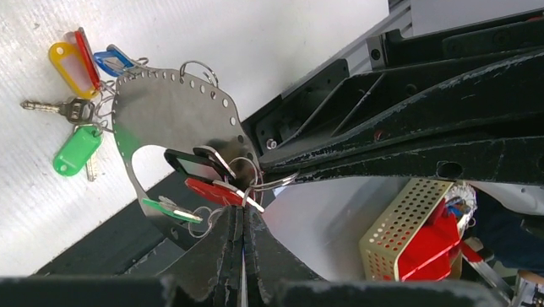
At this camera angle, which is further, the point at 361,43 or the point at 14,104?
the point at 361,43

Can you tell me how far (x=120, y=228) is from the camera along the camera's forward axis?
0.351 m

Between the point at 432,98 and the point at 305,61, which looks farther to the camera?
the point at 305,61

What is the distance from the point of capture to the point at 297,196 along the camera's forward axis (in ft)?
1.786

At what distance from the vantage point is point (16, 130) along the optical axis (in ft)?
0.891

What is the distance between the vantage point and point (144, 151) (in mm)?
351

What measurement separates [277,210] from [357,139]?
1.216ft

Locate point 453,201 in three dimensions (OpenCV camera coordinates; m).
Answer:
(0.375, 0.100, 0.781)

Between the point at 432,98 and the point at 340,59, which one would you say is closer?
the point at 432,98

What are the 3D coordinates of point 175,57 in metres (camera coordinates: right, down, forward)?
(-0.096, -0.094, 0.358)

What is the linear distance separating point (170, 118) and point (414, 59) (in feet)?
0.422

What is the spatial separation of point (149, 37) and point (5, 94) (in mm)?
129

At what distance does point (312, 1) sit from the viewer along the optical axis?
1.586 feet

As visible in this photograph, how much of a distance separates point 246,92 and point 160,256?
0.210 metres

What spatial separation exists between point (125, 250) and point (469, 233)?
0.817 metres

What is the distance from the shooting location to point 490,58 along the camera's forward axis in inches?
5.61

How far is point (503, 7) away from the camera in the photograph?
0.576 m

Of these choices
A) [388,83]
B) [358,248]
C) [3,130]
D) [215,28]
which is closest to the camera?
[388,83]

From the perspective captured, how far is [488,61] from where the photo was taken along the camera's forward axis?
0.143 m

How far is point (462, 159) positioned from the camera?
151 millimetres

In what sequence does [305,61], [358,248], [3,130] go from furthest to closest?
[358,248], [305,61], [3,130]

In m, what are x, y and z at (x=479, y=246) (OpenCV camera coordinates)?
(0.479, 0.217, 0.868)

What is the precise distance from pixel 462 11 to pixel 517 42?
548mm
